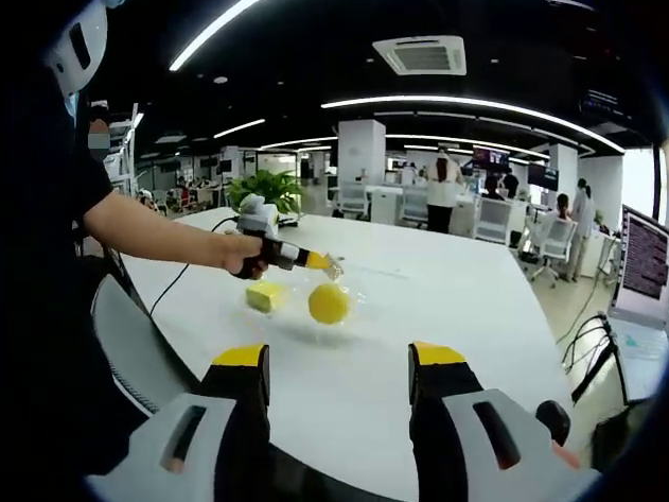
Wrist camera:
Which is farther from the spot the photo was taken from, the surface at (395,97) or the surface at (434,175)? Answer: the surface at (395,97)
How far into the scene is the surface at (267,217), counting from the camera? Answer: 0.39 metres
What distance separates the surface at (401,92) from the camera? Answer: 3.21 metres
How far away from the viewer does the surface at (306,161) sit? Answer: 5.69 metres
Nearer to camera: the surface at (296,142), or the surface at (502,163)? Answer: the surface at (502,163)
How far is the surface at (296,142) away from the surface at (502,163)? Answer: 4.87 metres
